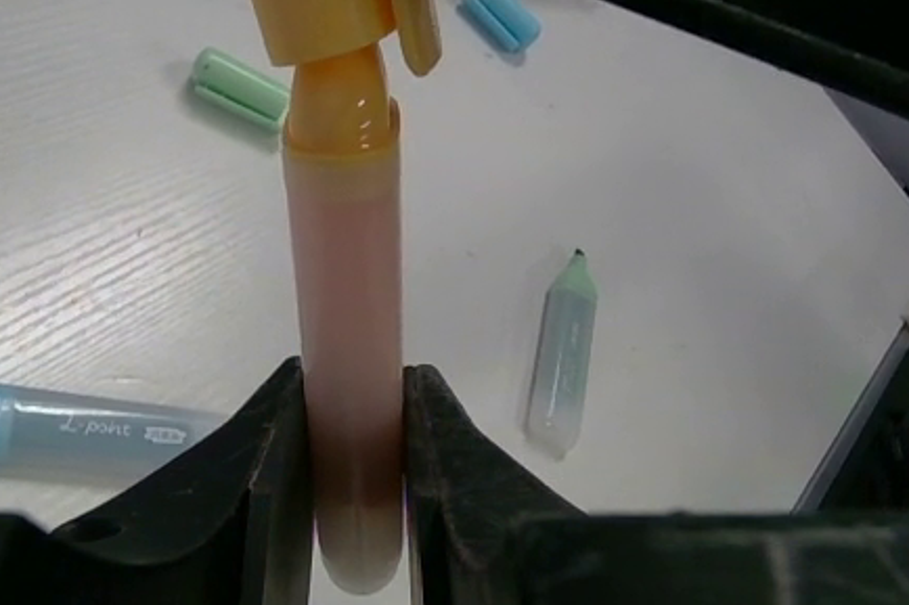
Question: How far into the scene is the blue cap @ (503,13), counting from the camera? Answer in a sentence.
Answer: Looking through the camera, the blue cap @ (503,13) is about 44.2 centimeters away.

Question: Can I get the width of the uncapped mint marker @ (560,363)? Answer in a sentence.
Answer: The real-world width of the uncapped mint marker @ (560,363) is close to 2.4 centimeters.

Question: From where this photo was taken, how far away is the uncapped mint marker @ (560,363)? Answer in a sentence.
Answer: The distance from the camera to the uncapped mint marker @ (560,363) is 35.9 centimeters.

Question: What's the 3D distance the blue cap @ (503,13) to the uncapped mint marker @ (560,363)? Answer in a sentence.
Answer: In the real scene, the blue cap @ (503,13) and the uncapped mint marker @ (560,363) are separated by 19.9 centimeters, point to point.

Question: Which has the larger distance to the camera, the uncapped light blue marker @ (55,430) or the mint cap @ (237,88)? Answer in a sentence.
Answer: Of the uncapped light blue marker @ (55,430) and the mint cap @ (237,88), the camera is farther from the mint cap.

